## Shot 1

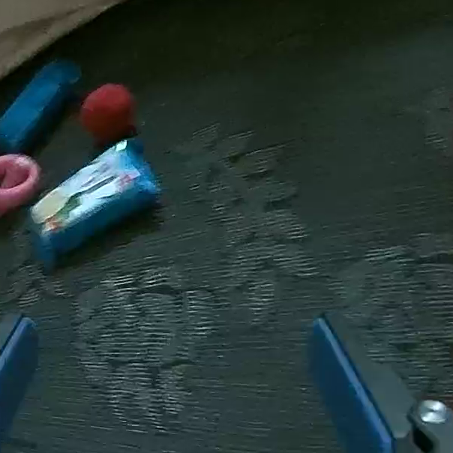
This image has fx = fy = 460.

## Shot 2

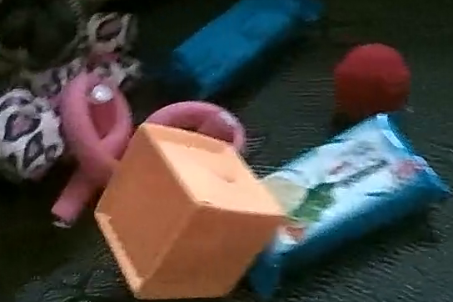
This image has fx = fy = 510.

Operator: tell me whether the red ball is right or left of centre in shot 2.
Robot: Right
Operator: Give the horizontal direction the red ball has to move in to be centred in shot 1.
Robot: Right
